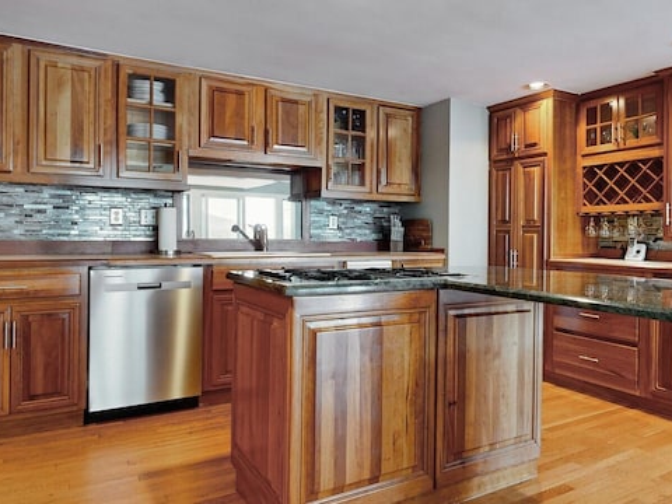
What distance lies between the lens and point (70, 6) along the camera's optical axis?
8.47 ft

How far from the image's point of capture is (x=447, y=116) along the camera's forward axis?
168 inches

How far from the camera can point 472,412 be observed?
2.10m

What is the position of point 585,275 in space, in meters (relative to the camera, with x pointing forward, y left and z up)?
(2.22, -1.04, -0.10)

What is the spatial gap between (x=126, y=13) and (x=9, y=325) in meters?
1.70

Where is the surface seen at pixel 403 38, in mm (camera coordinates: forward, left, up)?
(3005, -383, 1206)

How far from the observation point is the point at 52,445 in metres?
2.62

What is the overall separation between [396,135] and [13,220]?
2855 millimetres

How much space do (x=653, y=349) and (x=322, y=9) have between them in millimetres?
2763

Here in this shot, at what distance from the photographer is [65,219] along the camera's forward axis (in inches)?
133

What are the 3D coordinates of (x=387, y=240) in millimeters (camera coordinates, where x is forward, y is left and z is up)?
(4738, -454, 106)

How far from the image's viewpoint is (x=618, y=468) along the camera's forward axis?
2.44m

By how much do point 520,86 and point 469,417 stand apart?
271cm

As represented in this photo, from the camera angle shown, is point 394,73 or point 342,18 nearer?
point 342,18

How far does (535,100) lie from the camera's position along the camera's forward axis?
407 centimetres

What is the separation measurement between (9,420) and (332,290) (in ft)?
6.85

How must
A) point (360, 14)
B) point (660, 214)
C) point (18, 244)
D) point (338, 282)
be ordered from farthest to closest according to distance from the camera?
point (660, 214)
point (18, 244)
point (360, 14)
point (338, 282)

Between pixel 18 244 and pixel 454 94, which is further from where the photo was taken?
pixel 454 94

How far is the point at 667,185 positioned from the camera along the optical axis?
138 inches

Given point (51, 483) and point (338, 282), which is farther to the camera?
point (51, 483)

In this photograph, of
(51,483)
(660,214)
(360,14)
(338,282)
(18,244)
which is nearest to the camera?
(338,282)

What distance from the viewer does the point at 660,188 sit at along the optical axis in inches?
147

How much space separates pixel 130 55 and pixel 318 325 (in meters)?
2.42
